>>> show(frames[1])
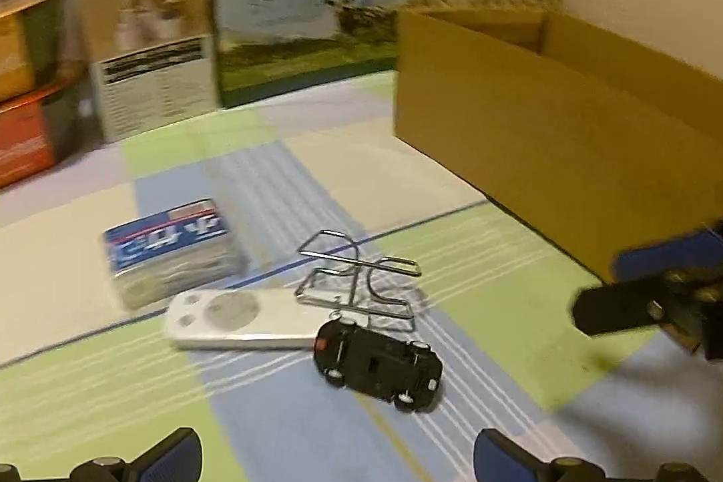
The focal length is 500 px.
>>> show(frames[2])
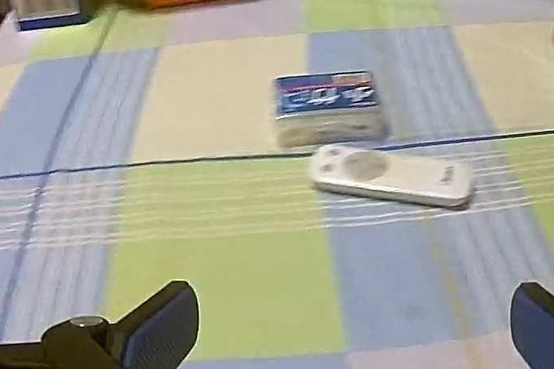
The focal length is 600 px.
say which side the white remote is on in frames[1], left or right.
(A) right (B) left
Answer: B
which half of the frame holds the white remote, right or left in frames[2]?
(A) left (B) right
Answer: B
